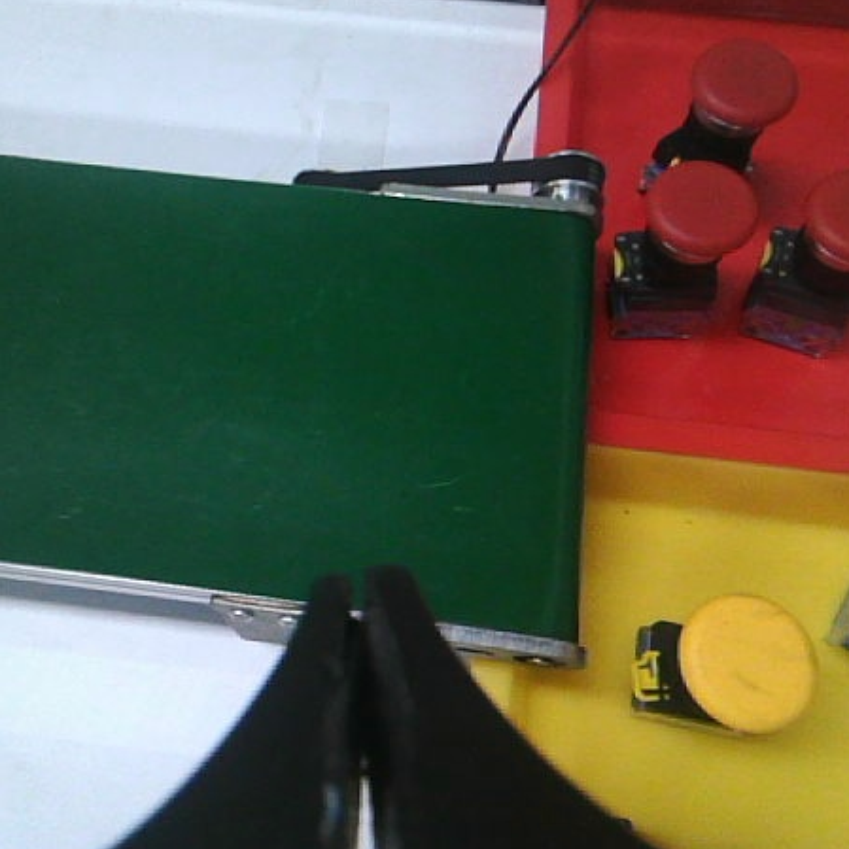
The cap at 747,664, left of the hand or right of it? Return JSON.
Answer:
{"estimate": "right"}
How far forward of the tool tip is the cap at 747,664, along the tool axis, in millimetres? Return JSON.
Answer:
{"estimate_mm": 122}
